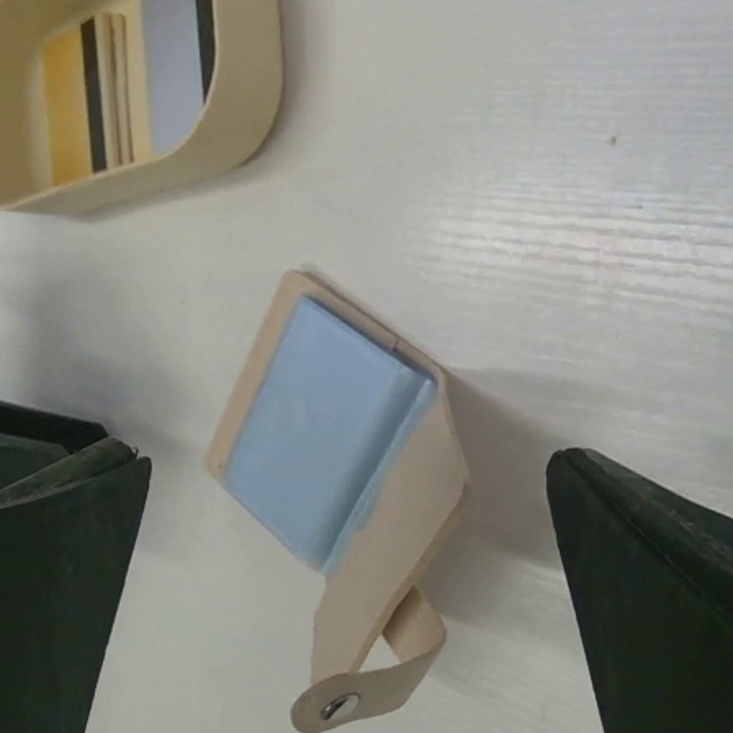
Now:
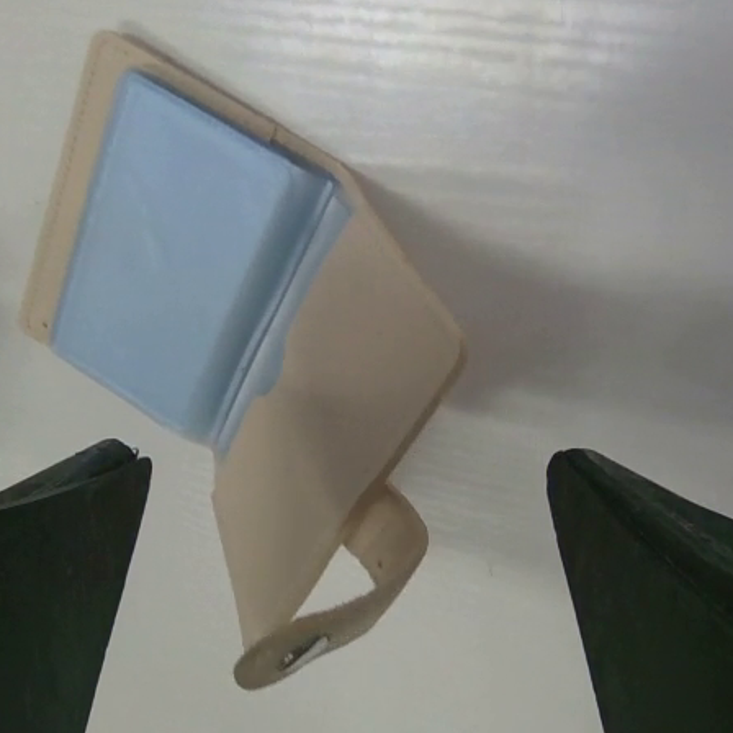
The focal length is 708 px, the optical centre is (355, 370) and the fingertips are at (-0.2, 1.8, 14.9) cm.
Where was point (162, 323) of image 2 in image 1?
[302, 472]
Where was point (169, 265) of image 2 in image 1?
[311, 430]
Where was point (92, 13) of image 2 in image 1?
[287, 258]
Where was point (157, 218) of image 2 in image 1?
[308, 395]
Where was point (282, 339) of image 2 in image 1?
[378, 491]
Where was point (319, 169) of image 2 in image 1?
[424, 370]
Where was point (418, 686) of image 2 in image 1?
out of view
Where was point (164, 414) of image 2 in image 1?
[294, 544]
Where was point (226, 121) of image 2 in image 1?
[363, 333]
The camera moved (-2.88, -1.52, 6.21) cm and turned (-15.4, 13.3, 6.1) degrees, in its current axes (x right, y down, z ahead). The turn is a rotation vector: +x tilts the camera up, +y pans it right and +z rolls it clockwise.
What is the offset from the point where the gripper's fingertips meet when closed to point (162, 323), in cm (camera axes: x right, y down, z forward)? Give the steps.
Same point in image 1: (302, 472)
Lens distortion: small
With the camera's turn undone = (302, 472) rotated by (15.4, -13.3, -6.1) degrees = (132, 295)
Shift in x = 132 - 162 = -30 px
Pixels from centre = 132 - 355 = -223 px
Depth = (focal length * move right - pixels from centre * move ahead) / shift = (708 * (-2.88) - (-223) * 6.21) / (-30) = (-2039.04 - (-1384.83)) / (-30) = -654.21 / (-30) = 21.8 cm
Right of the camera = (x - centre x) * depth / focal length = (162 - 355) * 21.8 / 708 = -5.9 cm
Down from the camera = (y - centre y) * depth / focal length = (323 - 370) * 21.8 / 708 = -1.4 cm
From the fingertips = (right, down, depth) - fingertips = (-5.9, -1.4, 21.8) - (-0.2, 1.8, 14.9) = (-5.7, -3.2, 6.9) cm
Would the fingertips close on that exact spot? no
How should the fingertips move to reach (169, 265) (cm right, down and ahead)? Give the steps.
Same point in image 1: (311, 430)
Lens distortion: small
With the camera's turn undone = (311, 430) rotated by (15.4, -13.3, -6.1) degrees = (135, 250)
Shift in x = 135 - 169 = -34 px
Pixels from centre = 135 - 355 = -220 px
Depth = (focal length * move right - pixels from centre * move ahead) / shift = (708 * (-2.88) - (-220) * 6.21) / (-34) = (-2039.04 - (-1366.2)) / (-34) = -672.84 / (-34) = 19.8 cm
Right of the camera = (x - centre x) * depth / focal length = (169 - 355) * 19.8 / 708 = -5.2 cm
Down from the camera = (y - centre y) * depth / focal length = (265 - 370) * 19.8 / 708 = -2.9 cm
From the fingertips = (right, down, depth) - fingertips = (-5.2, -2.9, 19.8) - (-0.2, 1.8, 14.9) = (-5.0, -4.7, 4.9) cm
Would the fingertips close on that exact spot? no
